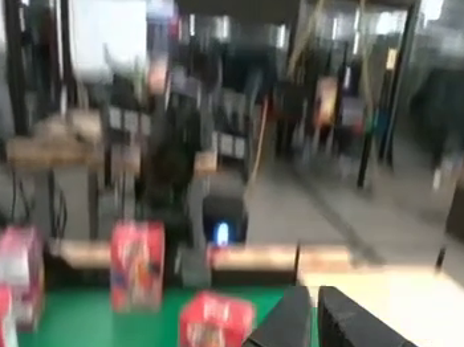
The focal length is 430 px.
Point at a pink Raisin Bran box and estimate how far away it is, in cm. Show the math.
Location: (20, 273)
Edge pixels: (19, 228), (19, 326)
Size in the image = 326 - 228 = 98 px
Actual size: about 12.6 cm
Distance = focal length * actual size / size in the image = 430 * 12.6 / 98 = 55.3 cm
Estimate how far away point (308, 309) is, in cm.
9.1
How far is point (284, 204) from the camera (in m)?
3.71
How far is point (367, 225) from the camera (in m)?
3.51
